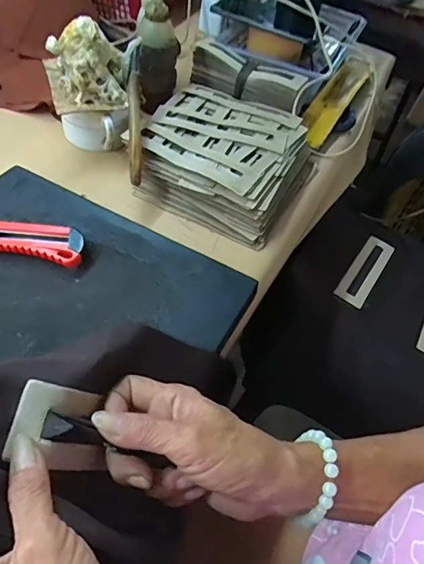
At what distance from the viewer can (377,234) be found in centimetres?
72.6

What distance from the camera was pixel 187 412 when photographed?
0.852 ft

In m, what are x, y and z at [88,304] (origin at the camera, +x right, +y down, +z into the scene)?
(-0.107, 0.019, 0.387)

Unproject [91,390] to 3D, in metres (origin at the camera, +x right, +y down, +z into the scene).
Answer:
(-0.071, 0.064, 0.265)

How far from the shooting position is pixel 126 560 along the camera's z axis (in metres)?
0.457

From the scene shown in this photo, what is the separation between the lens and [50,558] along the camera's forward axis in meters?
0.187

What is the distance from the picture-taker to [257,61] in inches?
24.14

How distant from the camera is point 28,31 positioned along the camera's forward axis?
63.9 cm

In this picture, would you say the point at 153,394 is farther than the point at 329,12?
No

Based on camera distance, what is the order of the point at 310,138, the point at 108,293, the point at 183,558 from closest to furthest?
the point at 108,293 < the point at 183,558 < the point at 310,138

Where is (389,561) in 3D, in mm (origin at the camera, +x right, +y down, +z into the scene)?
(87, 138, 222)

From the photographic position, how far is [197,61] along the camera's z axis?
613mm

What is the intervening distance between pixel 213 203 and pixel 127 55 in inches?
7.48

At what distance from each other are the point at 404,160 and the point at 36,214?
0.673m

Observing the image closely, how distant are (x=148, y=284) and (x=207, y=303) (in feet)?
0.187

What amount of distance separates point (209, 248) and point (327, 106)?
1.008 ft

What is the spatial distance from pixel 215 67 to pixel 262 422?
0.508 m

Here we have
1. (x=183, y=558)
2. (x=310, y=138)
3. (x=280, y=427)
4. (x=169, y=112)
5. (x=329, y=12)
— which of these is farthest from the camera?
(x=329, y=12)

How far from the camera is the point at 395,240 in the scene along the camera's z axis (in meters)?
0.727

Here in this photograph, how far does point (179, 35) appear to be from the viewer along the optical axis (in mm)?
689

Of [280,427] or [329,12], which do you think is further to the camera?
[329,12]

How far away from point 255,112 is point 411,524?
478mm
